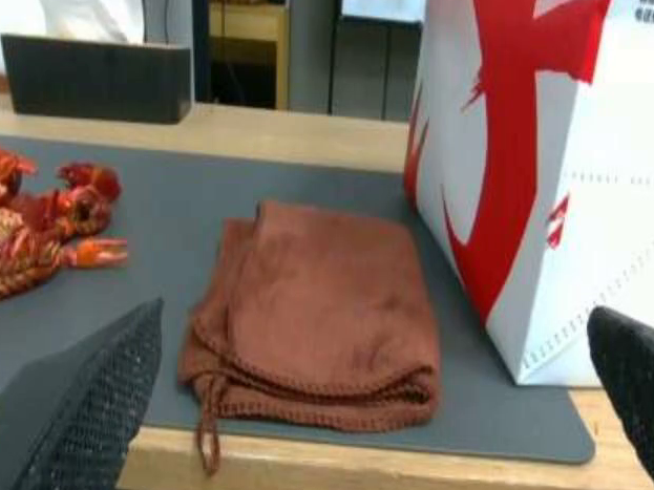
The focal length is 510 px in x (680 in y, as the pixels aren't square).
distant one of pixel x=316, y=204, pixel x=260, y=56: Pixel x=260, y=56.
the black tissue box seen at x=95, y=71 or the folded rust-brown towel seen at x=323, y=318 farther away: The black tissue box.
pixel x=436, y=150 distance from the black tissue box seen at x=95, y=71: 542 mm.
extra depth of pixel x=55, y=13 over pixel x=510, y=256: 412 mm.
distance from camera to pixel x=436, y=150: 419 mm.
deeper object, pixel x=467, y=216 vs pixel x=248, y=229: Pixel x=248, y=229.
